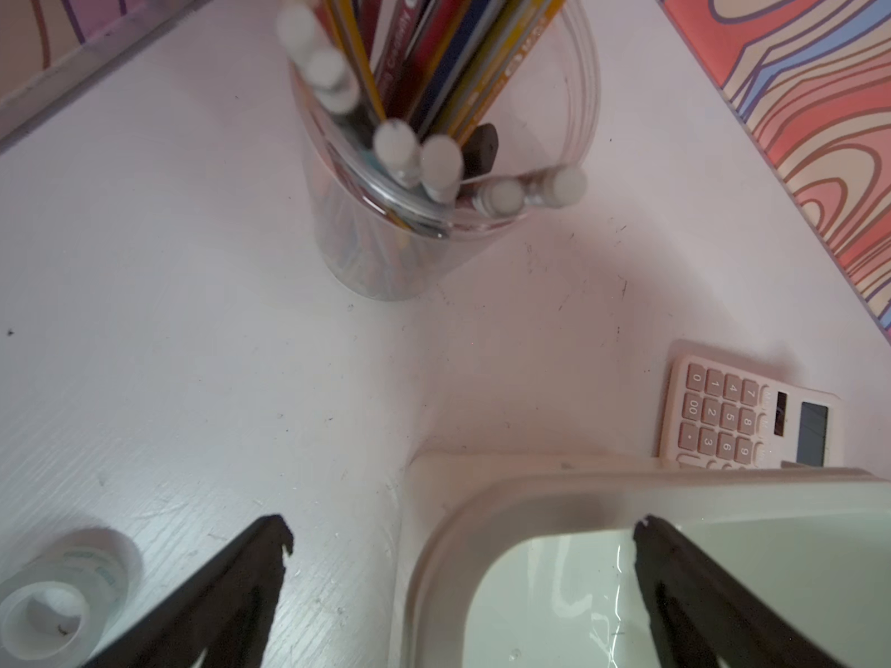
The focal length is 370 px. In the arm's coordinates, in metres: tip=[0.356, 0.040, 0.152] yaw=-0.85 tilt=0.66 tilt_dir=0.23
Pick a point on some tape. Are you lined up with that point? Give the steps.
Tape: pixel (49, 603)
Where the gripper would land if it went straight down: (379, 440)
Offset right in the picture ~ -0.151 m
Offset up in the picture ~ -0.059 m
Picture right, in the arm's axes = (cos(yaw), sin(yaw)) = (cos(-0.85), sin(-0.85)) = (0.660, -0.751)
Picture up, in the arm's axes = (-sin(yaw), cos(yaw)) = (0.751, 0.660)
Move = offset right * picture right + offset up * picture up = -0.151 * (0.660, -0.751) + (-0.059) * (0.751, 0.660) = (-0.144, 0.074) m
Target = tip + move = (0.356, 0.040) + (-0.144, 0.074) = (0.212, 0.114) m
Length of the move = sqrt((-0.144)**2 + 0.074**2) = 0.162 m
Lined up (within 0.02 m)? 0.162 >= 0.02, so no
